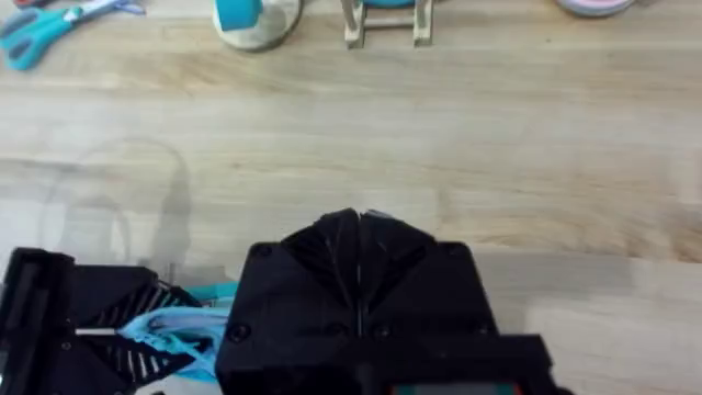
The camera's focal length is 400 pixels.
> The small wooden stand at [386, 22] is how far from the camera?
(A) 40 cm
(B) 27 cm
A
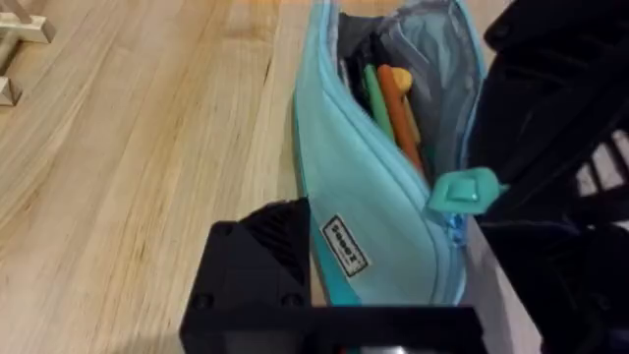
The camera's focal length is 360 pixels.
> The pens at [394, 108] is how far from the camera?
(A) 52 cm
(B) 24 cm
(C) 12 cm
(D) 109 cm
B
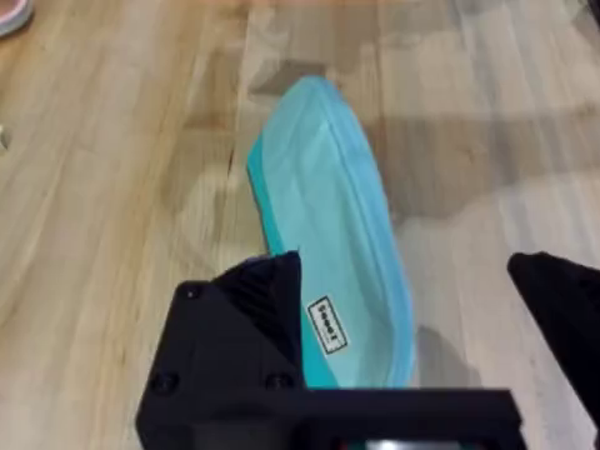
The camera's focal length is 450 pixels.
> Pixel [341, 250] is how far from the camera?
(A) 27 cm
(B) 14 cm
A
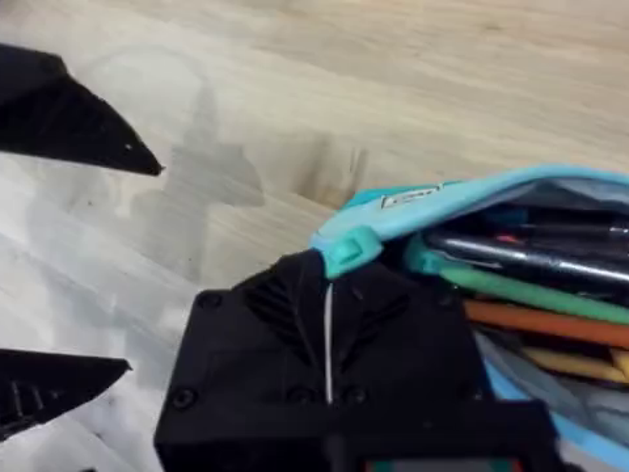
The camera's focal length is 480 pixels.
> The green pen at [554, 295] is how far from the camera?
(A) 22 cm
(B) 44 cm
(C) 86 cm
A
